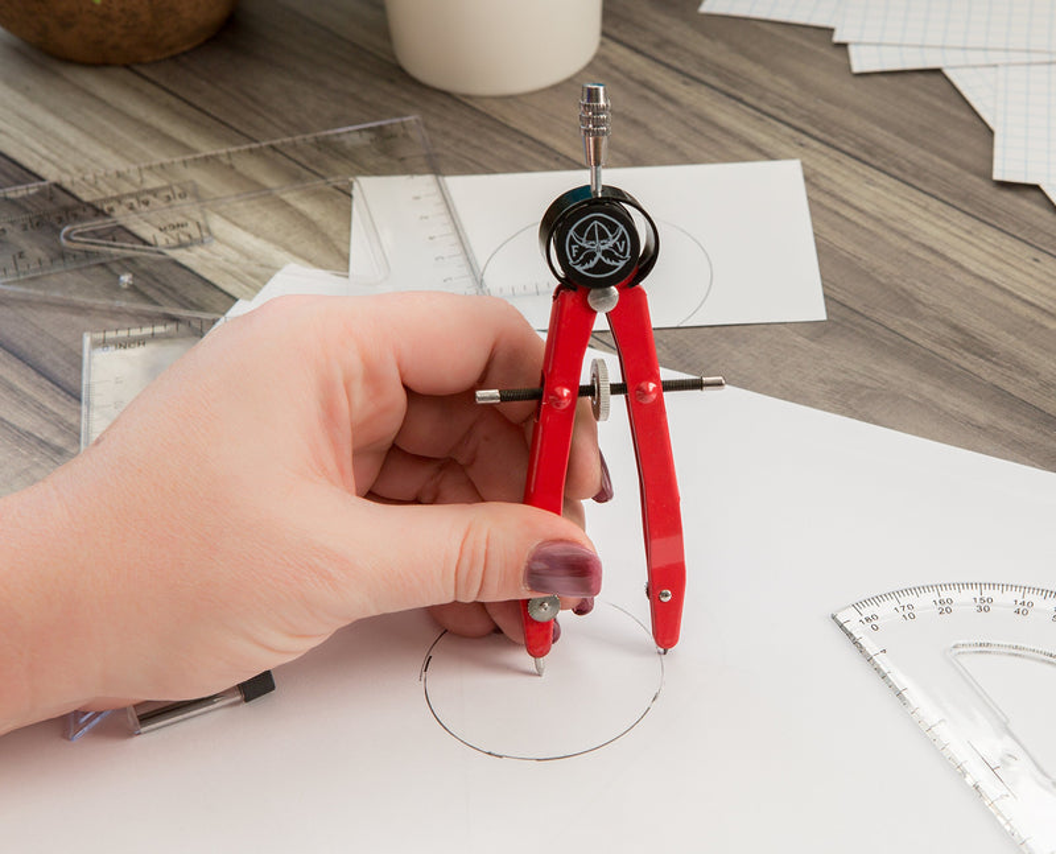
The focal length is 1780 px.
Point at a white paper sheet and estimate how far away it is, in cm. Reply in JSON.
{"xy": [696, 229], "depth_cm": 57.4}
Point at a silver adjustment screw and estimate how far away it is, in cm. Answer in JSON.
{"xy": [594, 131], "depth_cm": 37.7}
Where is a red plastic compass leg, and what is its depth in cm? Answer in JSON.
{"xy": [556, 427], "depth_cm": 40.5}
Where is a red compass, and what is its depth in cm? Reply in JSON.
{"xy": [613, 289], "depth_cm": 38.4}
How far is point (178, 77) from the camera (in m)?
0.66
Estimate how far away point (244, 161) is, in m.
0.61
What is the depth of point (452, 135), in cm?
62.2
